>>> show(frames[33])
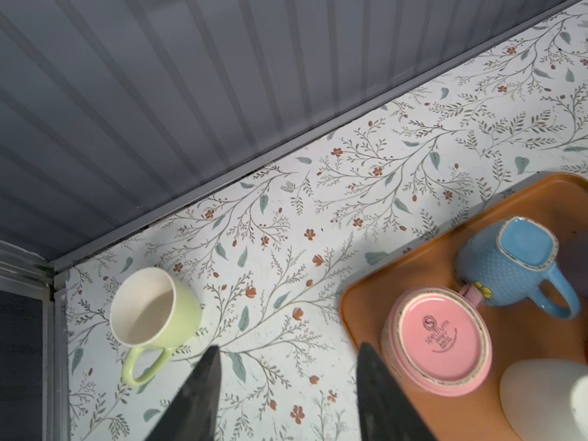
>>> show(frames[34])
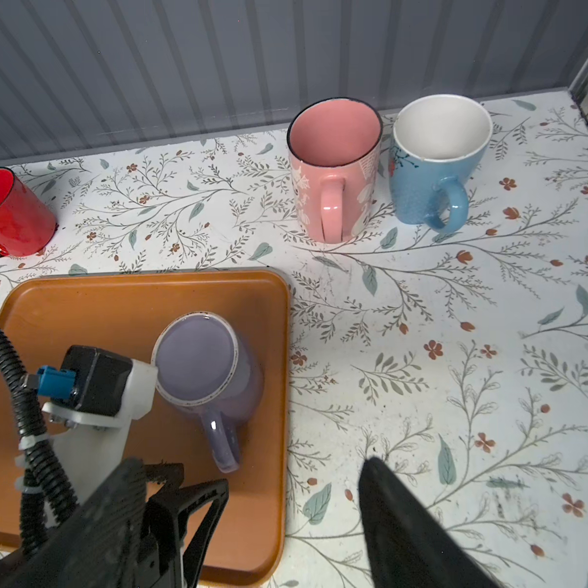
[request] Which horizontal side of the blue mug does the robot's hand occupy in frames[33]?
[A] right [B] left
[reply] [B] left
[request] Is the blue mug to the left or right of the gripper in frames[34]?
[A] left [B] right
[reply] [B] right
